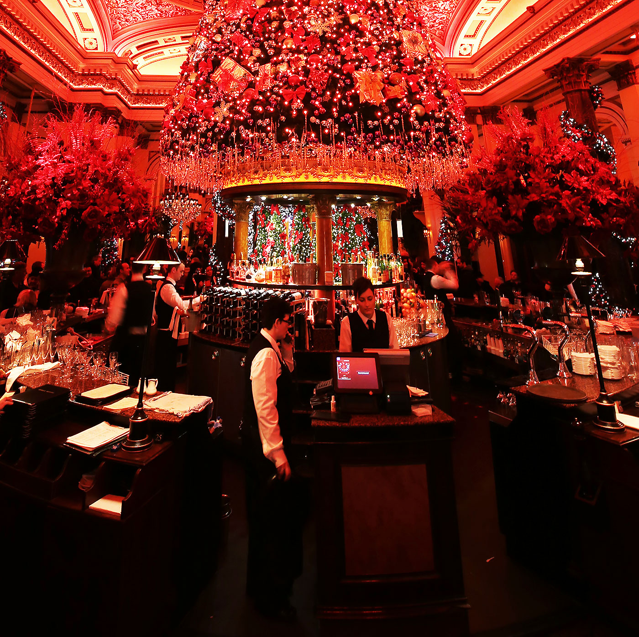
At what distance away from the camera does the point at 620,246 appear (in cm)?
730

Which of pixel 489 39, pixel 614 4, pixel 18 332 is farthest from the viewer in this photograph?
pixel 489 39

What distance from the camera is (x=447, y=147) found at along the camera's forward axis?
181 inches

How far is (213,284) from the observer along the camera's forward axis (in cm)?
827

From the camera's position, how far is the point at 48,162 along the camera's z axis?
2.54 meters

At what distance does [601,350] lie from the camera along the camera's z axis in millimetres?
2717

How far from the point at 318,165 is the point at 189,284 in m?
5.49

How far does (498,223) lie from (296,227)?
3389 millimetres

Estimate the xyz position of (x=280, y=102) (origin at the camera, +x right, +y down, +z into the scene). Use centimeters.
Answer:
(-45, -249, 395)

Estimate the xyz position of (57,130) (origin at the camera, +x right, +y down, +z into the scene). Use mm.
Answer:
(-2125, -1525, 2779)

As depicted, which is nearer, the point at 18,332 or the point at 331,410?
the point at 331,410

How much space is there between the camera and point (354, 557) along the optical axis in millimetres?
1778

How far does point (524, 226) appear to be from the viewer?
2600 millimetres

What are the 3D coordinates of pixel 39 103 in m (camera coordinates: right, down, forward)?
(-10.05, -7.72, 12.31)

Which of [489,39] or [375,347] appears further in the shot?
[489,39]

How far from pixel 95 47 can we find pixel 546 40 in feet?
46.9

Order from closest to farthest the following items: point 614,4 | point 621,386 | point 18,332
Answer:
point 621,386 < point 18,332 < point 614,4

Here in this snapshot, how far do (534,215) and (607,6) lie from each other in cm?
1009

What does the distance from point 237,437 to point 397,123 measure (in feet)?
13.6

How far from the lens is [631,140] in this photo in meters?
9.19

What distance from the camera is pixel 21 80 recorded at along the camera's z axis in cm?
1012

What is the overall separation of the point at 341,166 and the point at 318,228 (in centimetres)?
89

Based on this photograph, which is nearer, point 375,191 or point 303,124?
point 303,124
